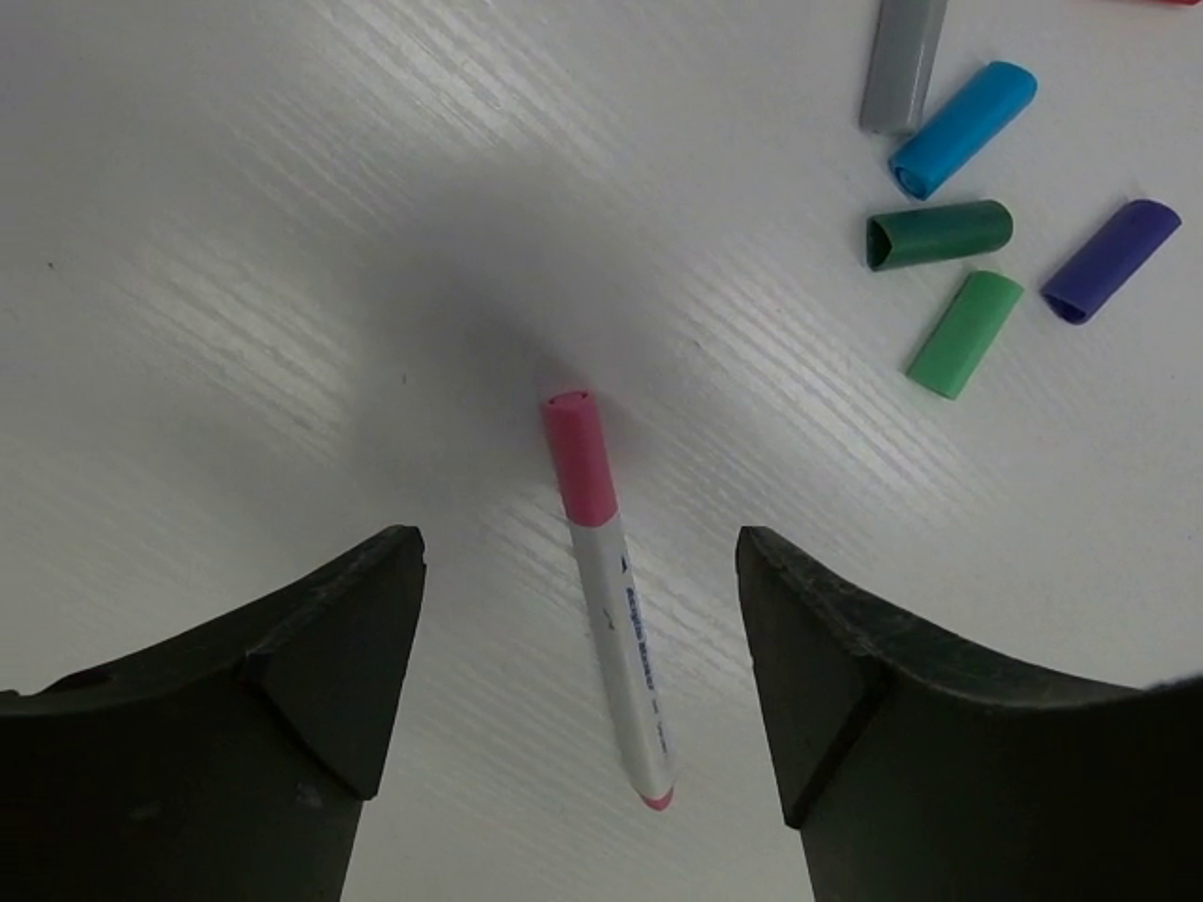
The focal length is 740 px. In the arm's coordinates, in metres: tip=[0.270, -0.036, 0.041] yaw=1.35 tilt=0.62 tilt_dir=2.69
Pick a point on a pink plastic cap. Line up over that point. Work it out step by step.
Pink plastic cap: pixel (581, 461)
Where the gripper would land: (564, 500)
Gap right in the picture ≈ 0.004 m
Gap up in the picture ≈ 0.010 m
Picture right, in the arm's axes = (cos(yaw), sin(yaw)) = (cos(1.35), sin(1.35)) = (0.219, 0.976)
Picture up, in the arm's axes = (-sin(yaw), cos(yaw)) = (-0.976, 0.219)
Move = gap right × picture right + gap up × picture up = 0.004 × (0.219, 0.976) + 0.010 × (-0.976, 0.219) = (-0.009, 0.006) m
Goal = tip + move = (0.270, -0.036) + (-0.009, 0.006) = (0.261, -0.030) m
Distance to move = √((-0.009)² + 0.006²) = 0.011 m
Already lined up (within 0.02 m)? 0.011 < 0.02, so yes
